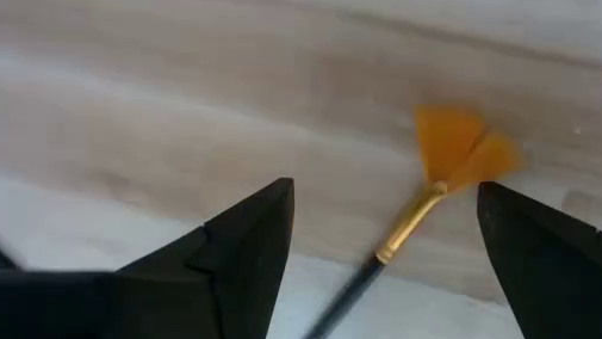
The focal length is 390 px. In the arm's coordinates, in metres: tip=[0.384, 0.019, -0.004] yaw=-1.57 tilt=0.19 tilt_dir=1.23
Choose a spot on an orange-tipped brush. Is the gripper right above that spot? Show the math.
Orange-tipped brush: pixel (469, 155)
Spot straight below the gripper: (392, 184)
Error right in the image ~ 0.021 m
Error up in the image ~ 0.011 m
Image right, in the arm's axes = (cos(yaw), sin(yaw)) = (cos(-1.57), sin(-1.57)) = (0.001, -1.000)
Image up, in the arm's axes = (-sin(yaw), cos(yaw)) = (1.000, 0.001)
Move = error right * image right + error up * image up = 0.021 * (0.001, -1.000) + 0.011 * (1.000, 0.001) = (0.011, -0.021) m
Goal = tip + move = (0.384, 0.019) + (0.011, -0.021) = (0.395, -0.002) m
Length of the move = sqrt(0.011**2 + (-0.021)**2) = 0.024 m
Lined up (within 0.02 m)? 0.024 >= 0.02, so no
